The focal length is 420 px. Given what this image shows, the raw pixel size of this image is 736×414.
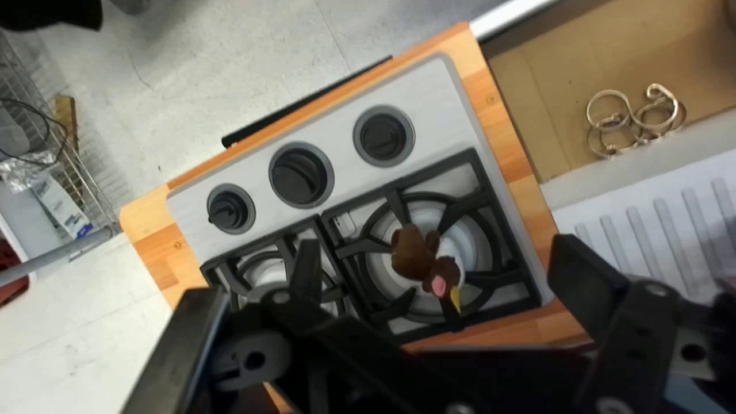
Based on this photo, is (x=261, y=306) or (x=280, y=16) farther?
(x=280, y=16)

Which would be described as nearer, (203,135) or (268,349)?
(268,349)

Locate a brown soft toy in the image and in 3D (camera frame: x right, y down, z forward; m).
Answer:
(414, 256), at (0.036, 0.036, 0.310)

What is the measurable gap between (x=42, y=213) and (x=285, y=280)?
3.272ft

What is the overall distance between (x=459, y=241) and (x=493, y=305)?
0.06 meters

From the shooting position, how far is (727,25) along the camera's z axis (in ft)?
1.11

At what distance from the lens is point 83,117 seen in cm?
114.4

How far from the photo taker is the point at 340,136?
346 mm

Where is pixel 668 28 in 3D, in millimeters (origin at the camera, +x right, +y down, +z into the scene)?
(250, -148, 349)

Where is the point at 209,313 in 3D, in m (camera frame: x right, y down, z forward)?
(-0.039, 0.026, 0.104)

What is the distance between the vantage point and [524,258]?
0.33m

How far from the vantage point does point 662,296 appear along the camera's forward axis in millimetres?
112

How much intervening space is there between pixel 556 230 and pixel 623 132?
0.420 feet

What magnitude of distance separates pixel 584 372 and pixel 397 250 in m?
0.24

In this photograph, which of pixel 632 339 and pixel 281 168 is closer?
pixel 632 339

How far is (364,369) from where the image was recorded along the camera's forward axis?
0.08m

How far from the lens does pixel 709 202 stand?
0.987 feet

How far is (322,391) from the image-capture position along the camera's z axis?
9.7 centimetres
